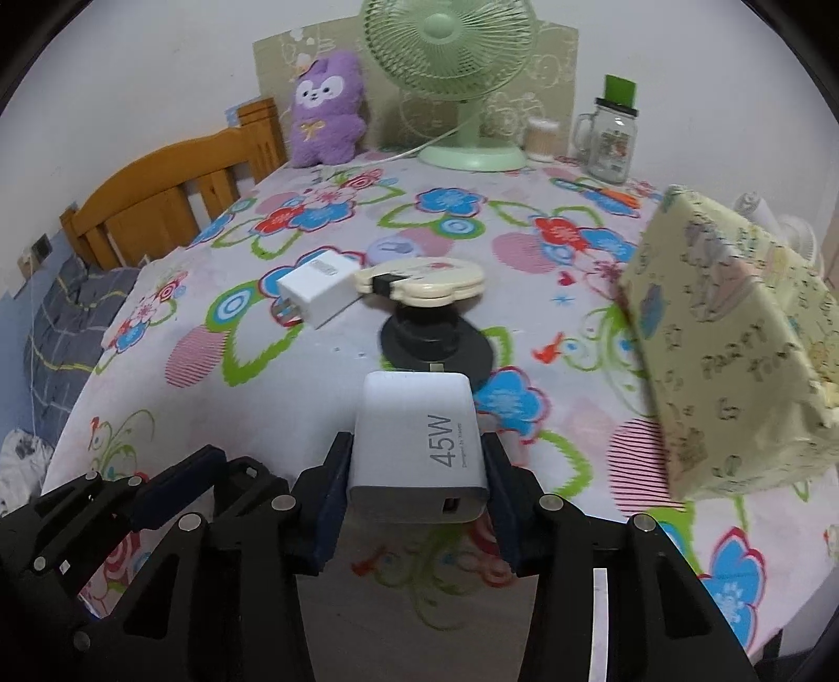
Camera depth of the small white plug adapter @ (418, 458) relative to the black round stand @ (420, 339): closer.
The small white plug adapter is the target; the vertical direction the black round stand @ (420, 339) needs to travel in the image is down.
